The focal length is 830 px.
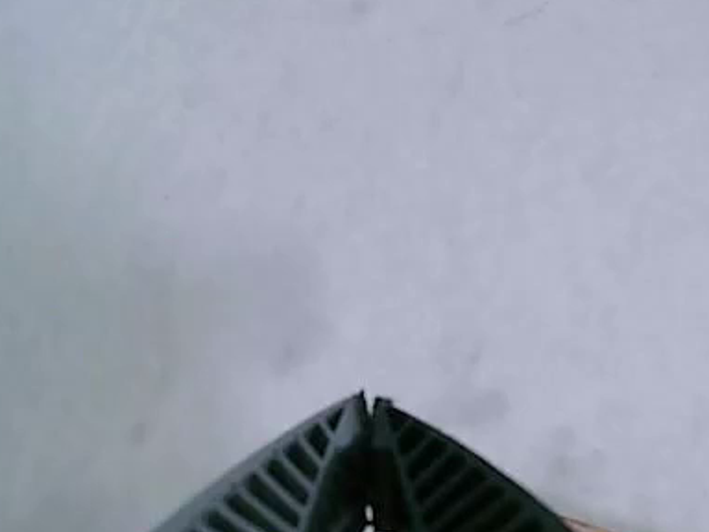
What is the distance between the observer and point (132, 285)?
0.173 m

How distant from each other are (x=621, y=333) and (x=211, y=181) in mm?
96

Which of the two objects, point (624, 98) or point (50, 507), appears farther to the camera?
point (624, 98)

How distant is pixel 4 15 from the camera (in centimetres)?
18.5

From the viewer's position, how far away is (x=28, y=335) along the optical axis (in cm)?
16.8

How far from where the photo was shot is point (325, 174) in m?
0.185

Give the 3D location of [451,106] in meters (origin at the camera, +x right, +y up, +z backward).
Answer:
(0.023, 0.037, -0.193)

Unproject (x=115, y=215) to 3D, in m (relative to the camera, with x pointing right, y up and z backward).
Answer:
(-0.049, 0.010, -0.176)

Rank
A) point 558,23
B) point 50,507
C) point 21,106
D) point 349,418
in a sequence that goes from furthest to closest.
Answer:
1. point 558,23
2. point 21,106
3. point 50,507
4. point 349,418

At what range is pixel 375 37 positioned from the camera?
19.5 centimetres

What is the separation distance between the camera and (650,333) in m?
0.184

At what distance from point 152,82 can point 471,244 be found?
0.256 feet

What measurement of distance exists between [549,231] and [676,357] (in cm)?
4.0

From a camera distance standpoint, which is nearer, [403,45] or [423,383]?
[423,383]

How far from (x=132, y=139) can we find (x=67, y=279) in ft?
0.107

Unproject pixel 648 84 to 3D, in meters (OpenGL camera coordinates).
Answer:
(0.072, 0.045, -0.201)

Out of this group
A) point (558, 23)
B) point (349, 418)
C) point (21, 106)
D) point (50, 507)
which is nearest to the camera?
point (349, 418)

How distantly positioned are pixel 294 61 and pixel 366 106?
0.75 inches

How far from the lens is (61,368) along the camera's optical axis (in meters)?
0.167

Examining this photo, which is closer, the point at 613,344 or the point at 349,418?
the point at 349,418

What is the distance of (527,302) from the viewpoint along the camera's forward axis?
0.182 meters

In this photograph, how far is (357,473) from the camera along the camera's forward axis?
0.380 feet

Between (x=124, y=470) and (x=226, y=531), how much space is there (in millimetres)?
72
